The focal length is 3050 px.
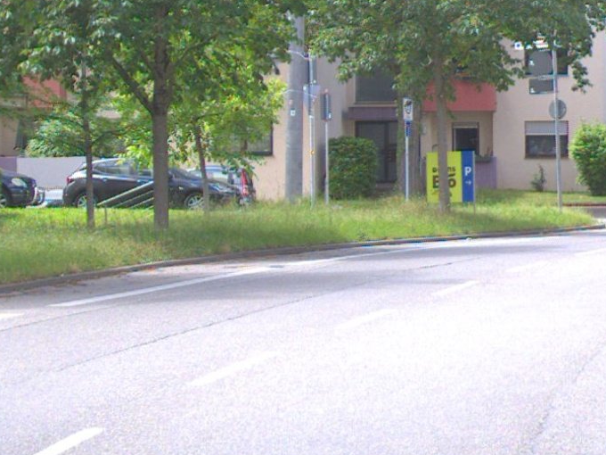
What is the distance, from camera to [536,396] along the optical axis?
19.2 metres

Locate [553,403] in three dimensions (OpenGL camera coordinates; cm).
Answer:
(153, -107, -1870)

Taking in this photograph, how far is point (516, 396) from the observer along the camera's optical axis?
19.2m

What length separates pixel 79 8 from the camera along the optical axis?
1680 inches

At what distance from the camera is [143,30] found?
41953mm

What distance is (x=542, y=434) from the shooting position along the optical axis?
1656cm

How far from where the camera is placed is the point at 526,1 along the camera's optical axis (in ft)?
188

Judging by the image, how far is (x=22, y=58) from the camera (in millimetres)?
43778

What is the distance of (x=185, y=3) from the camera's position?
43726 millimetres

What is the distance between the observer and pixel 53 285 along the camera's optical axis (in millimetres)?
34771
